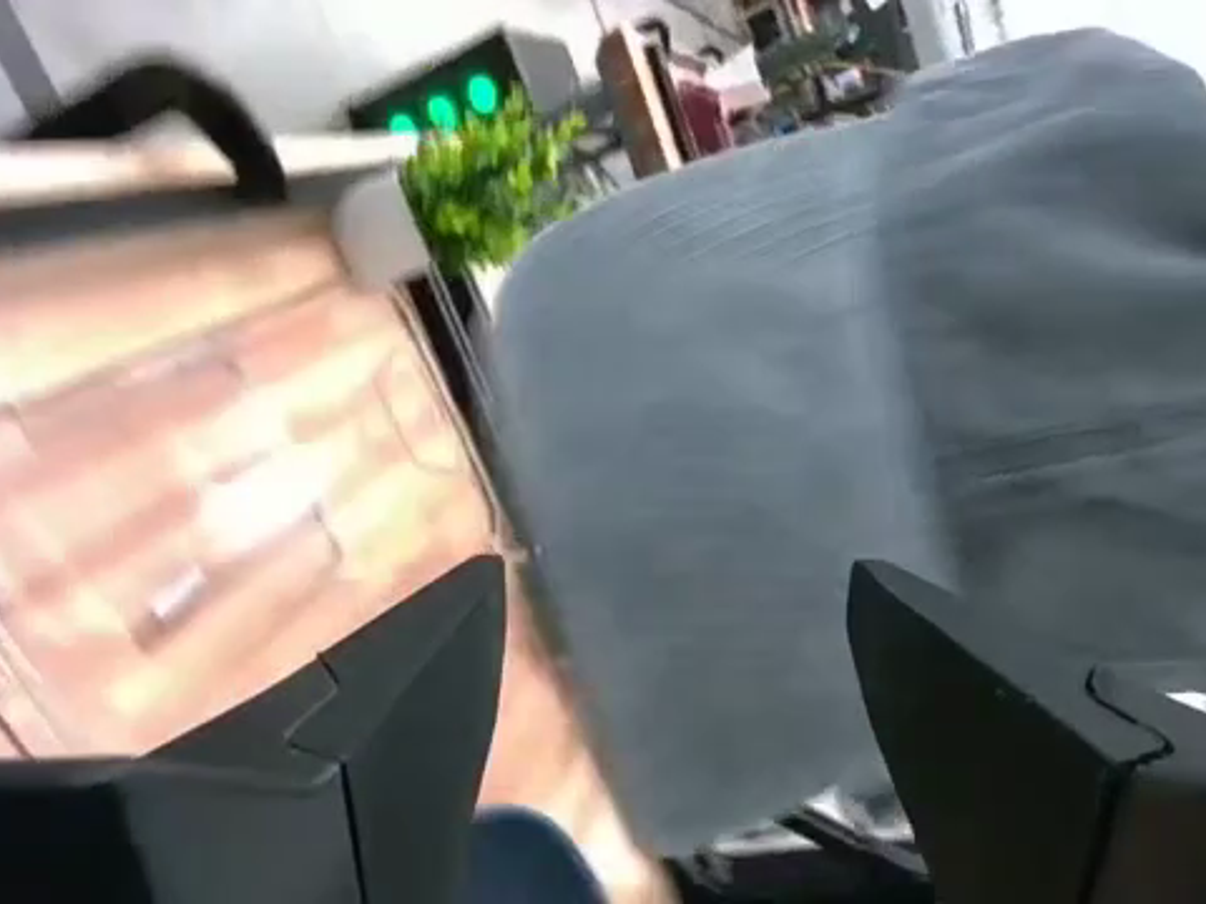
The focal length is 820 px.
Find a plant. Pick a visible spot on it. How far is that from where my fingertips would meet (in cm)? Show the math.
Where the fingertips would meet: pixel (694, 602), depth ≈ 11.0 cm
Plant: pixel (488, 197), depth ≈ 52.1 cm
Forward = object depth - fingertip depth = 52.1 - 11.0 = 41.1 cm
Right of the fingertips ≈ -9.4 cm
Down from the fingertips ≈ -18.8 cm
Straight-line distance = √(forward² + right² + down²) = √(41.1² + (-9.4)² + (-18.8)²) = 46.2 cm
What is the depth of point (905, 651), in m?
0.090
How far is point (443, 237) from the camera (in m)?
0.536
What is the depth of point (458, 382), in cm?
67.2
